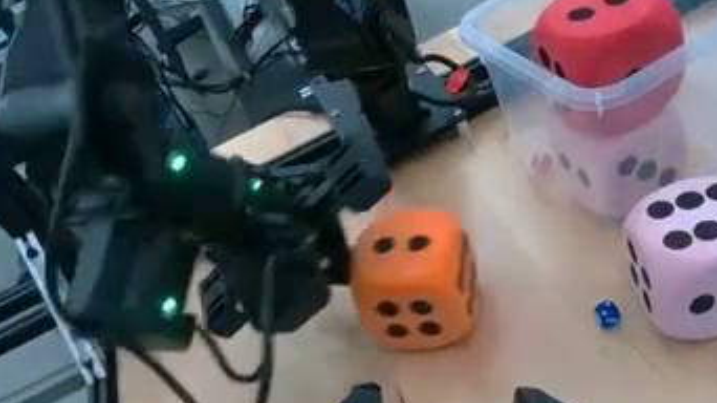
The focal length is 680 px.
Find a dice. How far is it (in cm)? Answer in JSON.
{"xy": [416, 269], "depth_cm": 47.1}
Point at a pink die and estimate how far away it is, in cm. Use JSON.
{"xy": [703, 227], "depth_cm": 41.9}
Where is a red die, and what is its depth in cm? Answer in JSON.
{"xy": [611, 24], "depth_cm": 44.3}
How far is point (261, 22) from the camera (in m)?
2.644
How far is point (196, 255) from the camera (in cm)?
39.4
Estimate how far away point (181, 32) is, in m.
2.905
